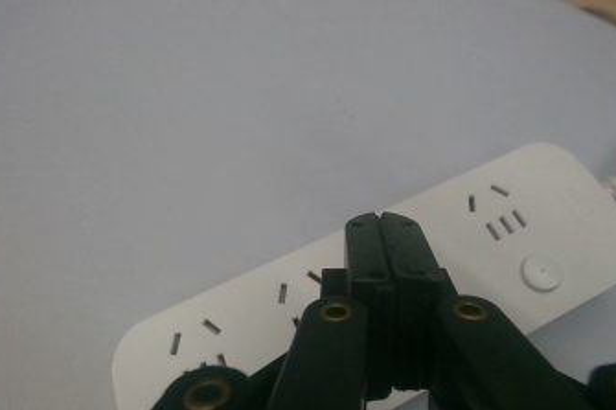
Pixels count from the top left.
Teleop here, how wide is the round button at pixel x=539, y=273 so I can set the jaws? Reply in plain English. Just about 14mm.
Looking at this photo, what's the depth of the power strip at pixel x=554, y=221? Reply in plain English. 160mm from the camera.
